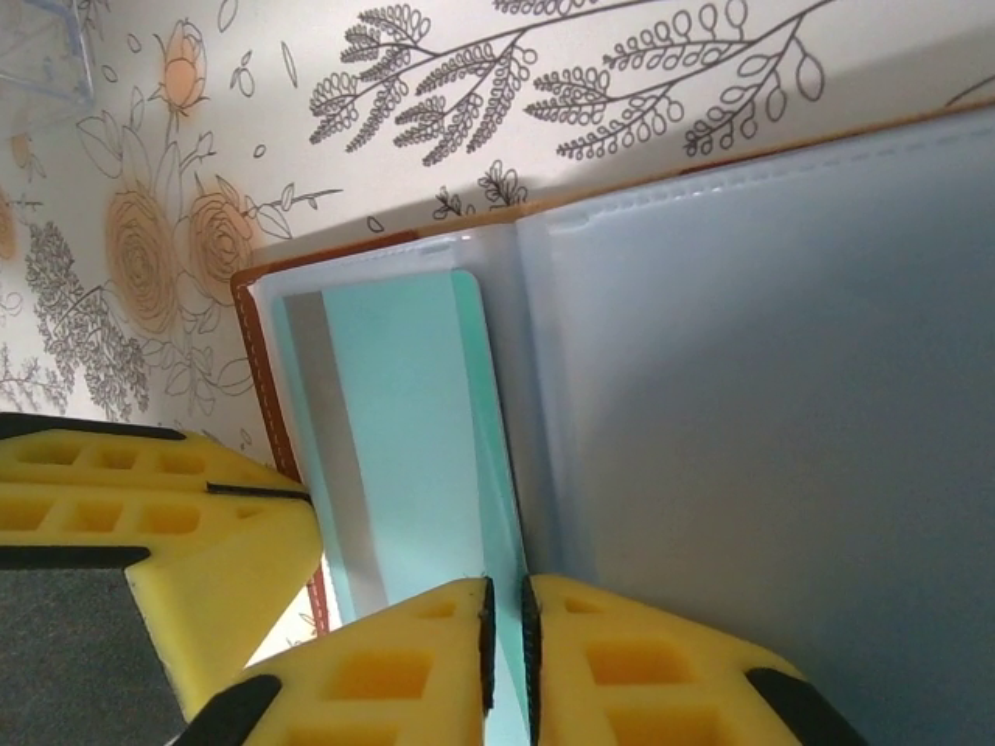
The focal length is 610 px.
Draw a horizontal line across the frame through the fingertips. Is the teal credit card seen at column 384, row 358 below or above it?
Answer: The teal credit card seen at column 384, row 358 appears above the fingertips in the frame.
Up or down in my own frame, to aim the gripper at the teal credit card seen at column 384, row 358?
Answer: You'd move up.
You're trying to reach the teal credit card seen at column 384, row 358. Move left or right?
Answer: The teal credit card seen at column 384, row 358? left.
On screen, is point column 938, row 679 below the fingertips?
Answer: Yes.
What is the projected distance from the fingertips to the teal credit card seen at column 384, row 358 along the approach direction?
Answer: Around 0.026 meters forward.
